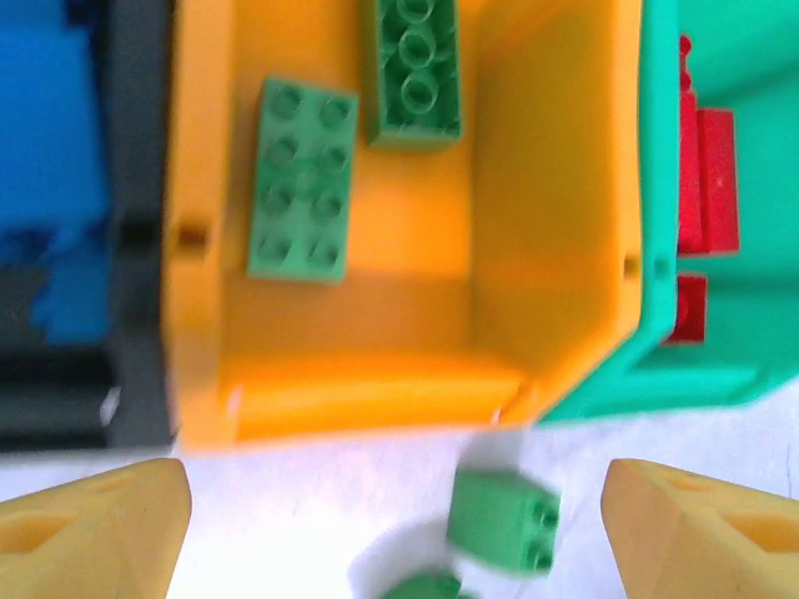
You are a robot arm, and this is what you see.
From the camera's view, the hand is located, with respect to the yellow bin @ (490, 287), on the left.
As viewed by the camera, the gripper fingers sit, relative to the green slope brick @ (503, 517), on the left.
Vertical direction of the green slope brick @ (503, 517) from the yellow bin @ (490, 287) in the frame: down
